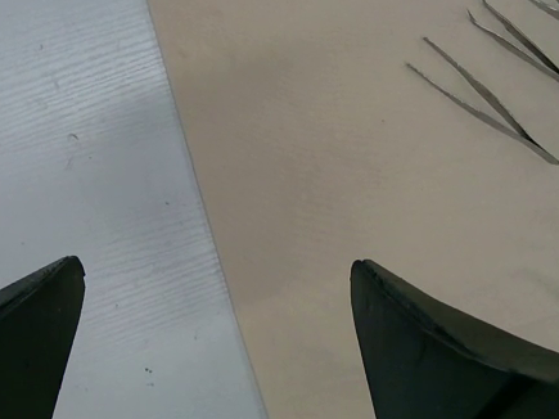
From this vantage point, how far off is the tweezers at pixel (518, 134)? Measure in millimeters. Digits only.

354

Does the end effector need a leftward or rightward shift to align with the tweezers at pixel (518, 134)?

right

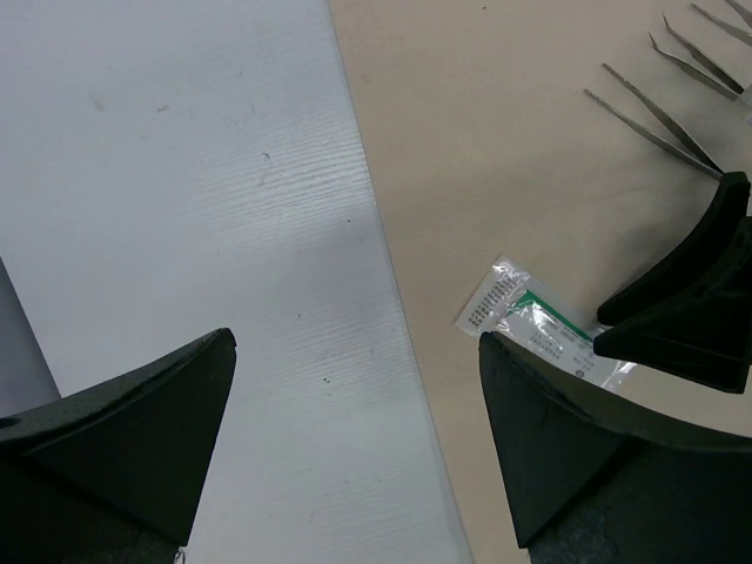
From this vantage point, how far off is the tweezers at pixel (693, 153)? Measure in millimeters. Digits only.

315

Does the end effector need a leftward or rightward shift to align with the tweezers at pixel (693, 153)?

right

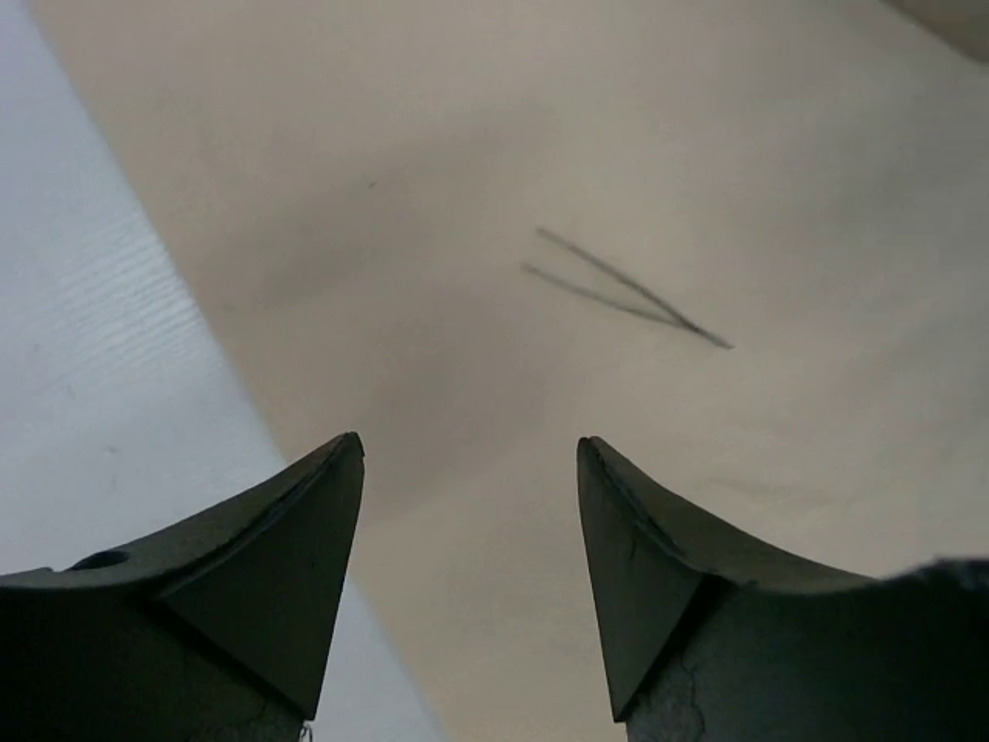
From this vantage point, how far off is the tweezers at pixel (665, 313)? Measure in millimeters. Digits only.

348

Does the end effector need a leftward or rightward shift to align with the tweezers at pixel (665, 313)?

right

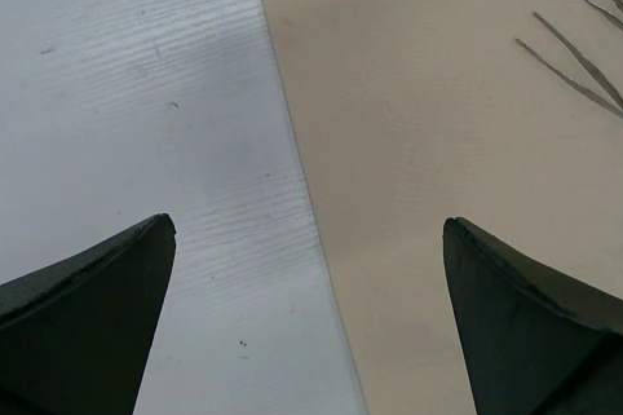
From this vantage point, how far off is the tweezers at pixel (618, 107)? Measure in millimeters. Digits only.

349

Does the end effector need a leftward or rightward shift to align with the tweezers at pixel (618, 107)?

right

